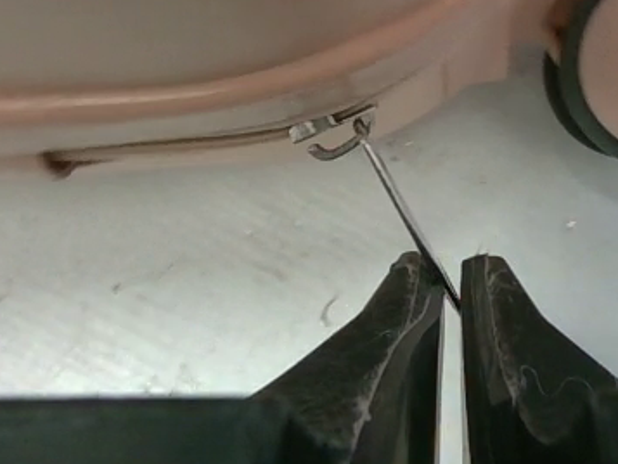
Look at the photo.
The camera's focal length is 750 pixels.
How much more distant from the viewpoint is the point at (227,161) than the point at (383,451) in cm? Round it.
17
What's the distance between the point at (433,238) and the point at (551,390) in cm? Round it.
15
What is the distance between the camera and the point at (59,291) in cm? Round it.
25
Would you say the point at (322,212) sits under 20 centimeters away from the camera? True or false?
false
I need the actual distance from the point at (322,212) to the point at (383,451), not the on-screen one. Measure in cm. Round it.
17
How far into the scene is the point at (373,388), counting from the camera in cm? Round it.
8
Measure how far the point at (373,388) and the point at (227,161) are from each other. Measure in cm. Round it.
17
